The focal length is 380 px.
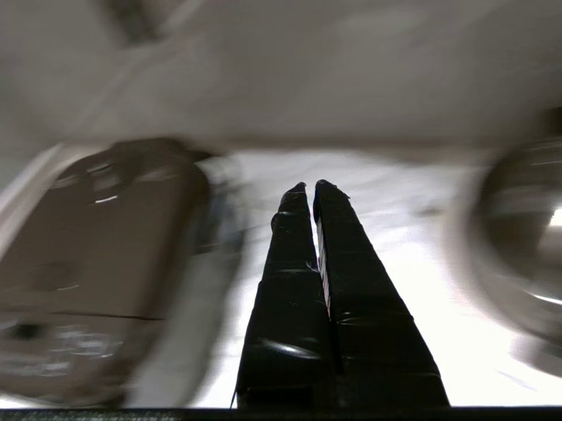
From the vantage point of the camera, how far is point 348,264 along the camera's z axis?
0.309 feet

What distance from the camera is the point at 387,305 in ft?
0.264

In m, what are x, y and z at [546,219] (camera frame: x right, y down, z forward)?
(0.362, 0.013, 0.504)

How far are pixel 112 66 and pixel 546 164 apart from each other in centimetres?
73.7

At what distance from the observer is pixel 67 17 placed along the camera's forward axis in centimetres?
66.7

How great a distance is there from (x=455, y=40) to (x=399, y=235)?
27.6 cm

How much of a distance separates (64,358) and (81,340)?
0.020 m

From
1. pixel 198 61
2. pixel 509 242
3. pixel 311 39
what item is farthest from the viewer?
pixel 198 61

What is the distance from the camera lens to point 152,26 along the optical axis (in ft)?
2.057

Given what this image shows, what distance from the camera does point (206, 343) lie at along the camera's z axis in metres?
0.492

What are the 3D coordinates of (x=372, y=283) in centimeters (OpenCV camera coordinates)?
(2.1, 1.7, 8.7)

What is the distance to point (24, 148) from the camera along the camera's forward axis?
89.4 cm

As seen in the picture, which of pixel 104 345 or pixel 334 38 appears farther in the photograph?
pixel 334 38

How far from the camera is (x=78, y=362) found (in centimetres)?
35.2

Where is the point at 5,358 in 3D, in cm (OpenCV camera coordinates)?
(-27.0, 14.5, 37.3)

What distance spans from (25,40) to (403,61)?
703 mm

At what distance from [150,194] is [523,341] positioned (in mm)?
483

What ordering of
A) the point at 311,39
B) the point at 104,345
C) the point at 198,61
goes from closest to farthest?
1. the point at 104,345
2. the point at 311,39
3. the point at 198,61

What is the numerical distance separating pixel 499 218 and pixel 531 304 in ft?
0.530

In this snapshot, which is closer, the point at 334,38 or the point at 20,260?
the point at 20,260

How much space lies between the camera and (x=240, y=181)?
2.323 feet

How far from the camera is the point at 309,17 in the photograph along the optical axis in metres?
0.536

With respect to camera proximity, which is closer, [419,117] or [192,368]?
[192,368]
